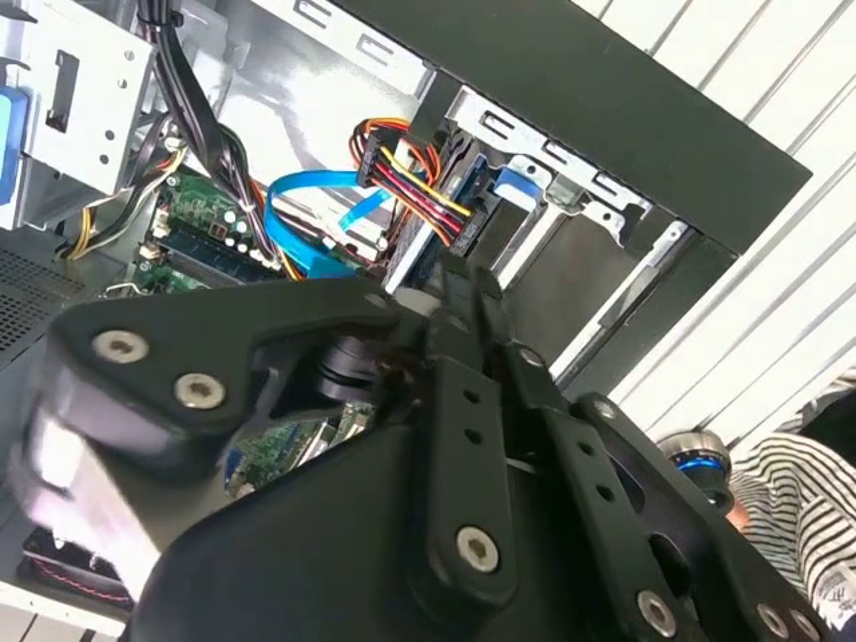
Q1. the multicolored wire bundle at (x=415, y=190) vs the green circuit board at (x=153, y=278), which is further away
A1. green circuit board

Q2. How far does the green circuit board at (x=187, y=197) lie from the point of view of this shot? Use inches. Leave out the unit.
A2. 14.0

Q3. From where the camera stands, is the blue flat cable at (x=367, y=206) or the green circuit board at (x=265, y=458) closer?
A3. blue flat cable

